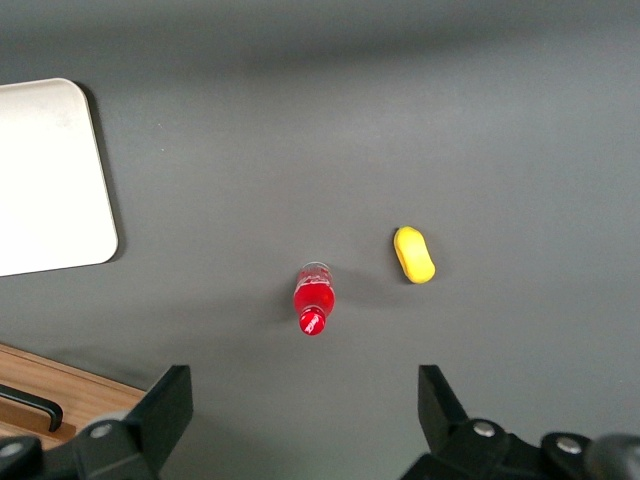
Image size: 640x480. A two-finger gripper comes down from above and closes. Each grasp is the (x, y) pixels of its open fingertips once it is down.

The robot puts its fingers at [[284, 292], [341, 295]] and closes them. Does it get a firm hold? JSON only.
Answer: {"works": false, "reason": "slips"}

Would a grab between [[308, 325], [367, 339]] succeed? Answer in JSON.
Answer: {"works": false, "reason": "finger_hits_object"}

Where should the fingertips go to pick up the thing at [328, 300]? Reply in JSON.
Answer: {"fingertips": [[285, 298], [343, 316]]}

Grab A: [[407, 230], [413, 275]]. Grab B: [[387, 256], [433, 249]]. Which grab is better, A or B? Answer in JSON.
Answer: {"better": "B", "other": "too_narrow"}

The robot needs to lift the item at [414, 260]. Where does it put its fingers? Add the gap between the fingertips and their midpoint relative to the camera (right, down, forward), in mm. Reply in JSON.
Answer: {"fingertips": [[392, 261], [429, 246]], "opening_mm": 59, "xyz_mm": [127, 20, 569]}

